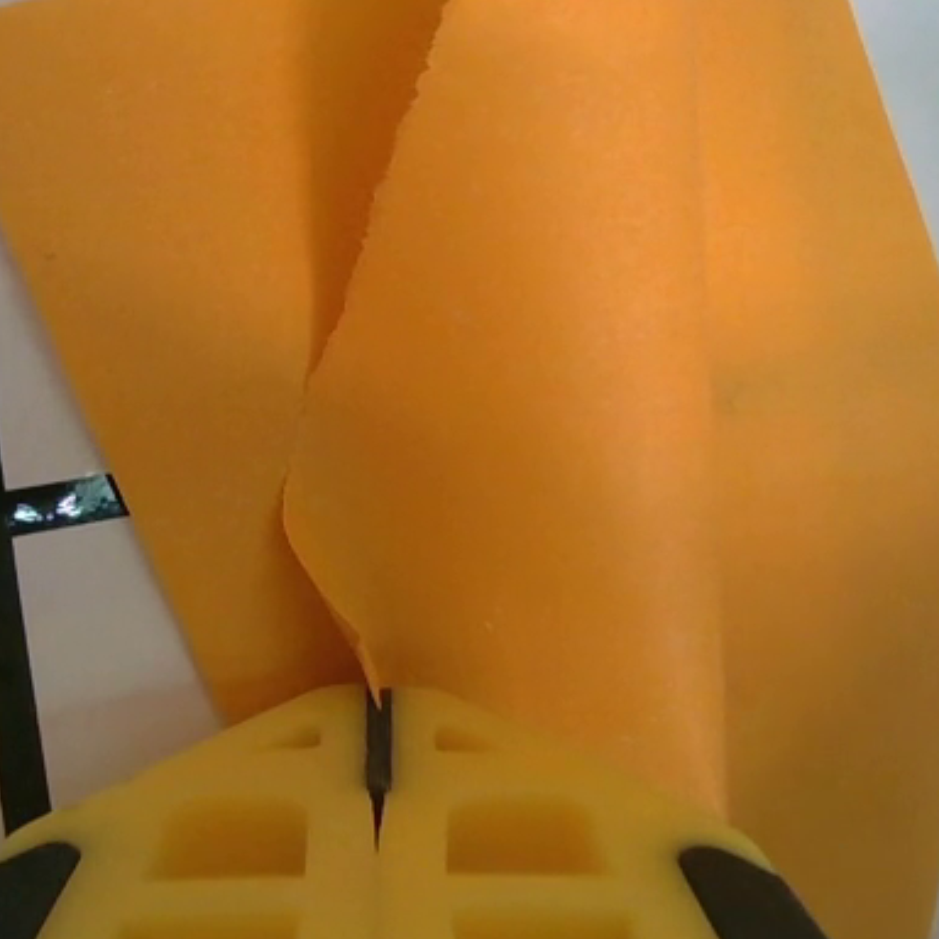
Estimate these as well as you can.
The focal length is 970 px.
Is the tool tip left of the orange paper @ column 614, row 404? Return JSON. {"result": true}
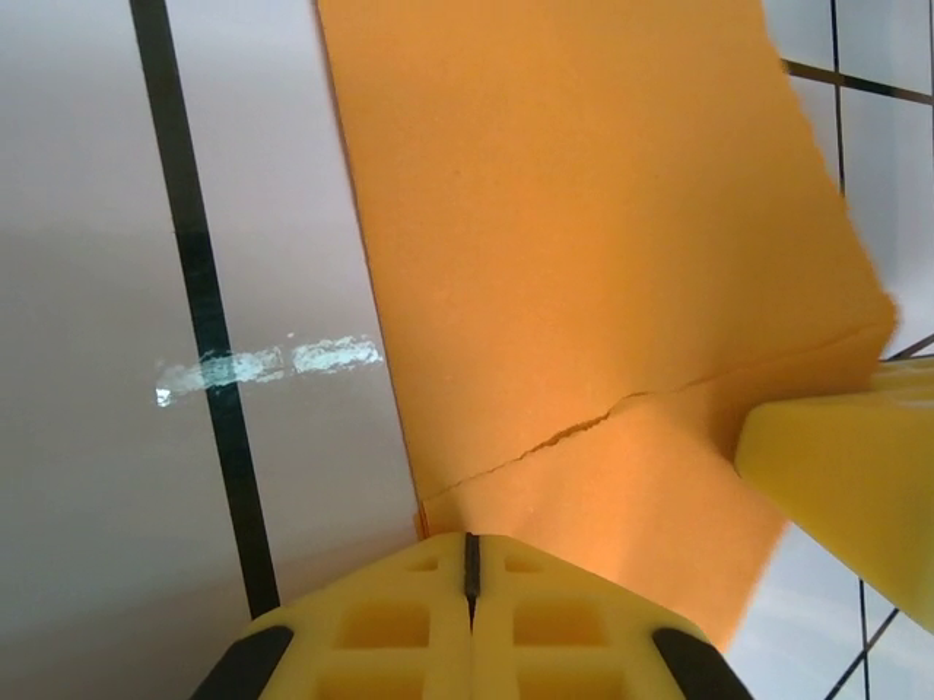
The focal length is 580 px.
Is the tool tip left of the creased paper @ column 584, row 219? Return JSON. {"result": true}
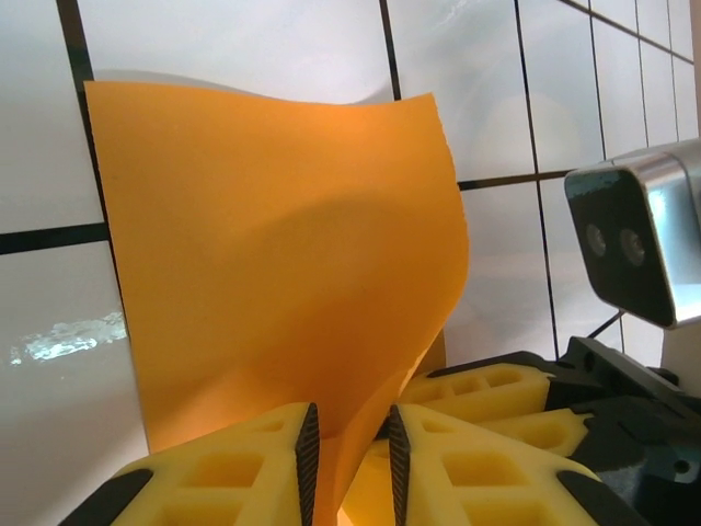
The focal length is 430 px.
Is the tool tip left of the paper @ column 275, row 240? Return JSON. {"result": false}
